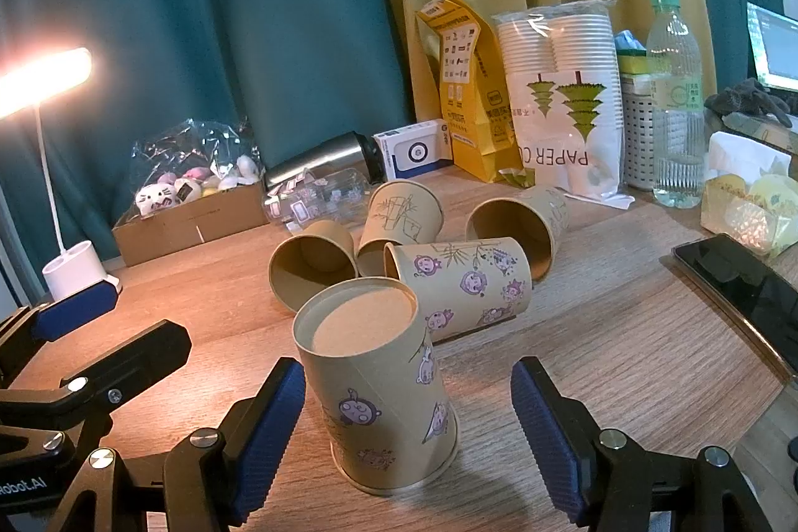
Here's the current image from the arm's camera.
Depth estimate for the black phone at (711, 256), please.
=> 241 mm
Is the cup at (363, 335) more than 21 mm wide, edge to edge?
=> yep
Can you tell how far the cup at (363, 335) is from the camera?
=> 145 mm
